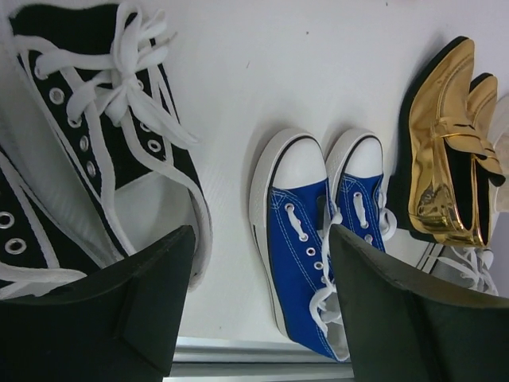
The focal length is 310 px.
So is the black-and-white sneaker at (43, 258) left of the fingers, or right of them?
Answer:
Looks like left.
